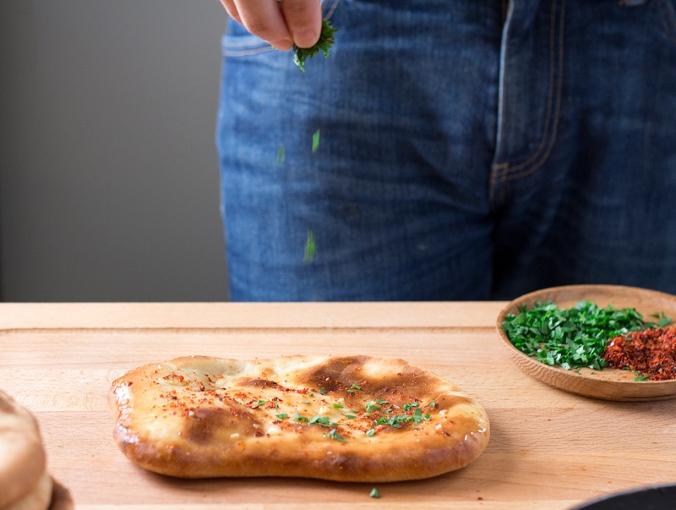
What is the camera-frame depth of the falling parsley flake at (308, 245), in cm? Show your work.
Opposite edges: (310, 230), (306, 264)
True span across the line of sight: about 2.8 cm
Span in the image = sqrt((310 - 306)^2 + (264 - 230)^2) = 34 px
Focal length: about 1260 px
Distance from the camera = focal length * true span / span in the image = 1260 * 2.8 / 34 = 103.8 cm
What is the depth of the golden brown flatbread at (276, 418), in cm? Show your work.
Opposite edges: (115, 418), (488, 418)
True span across the line of sight: about 22.2 cm
Span in the image = 488 - 115 = 373 px
Distance from the camera = focal length * true span / span in the image = 1260 * 22.2 / 373 = 75.0 cm
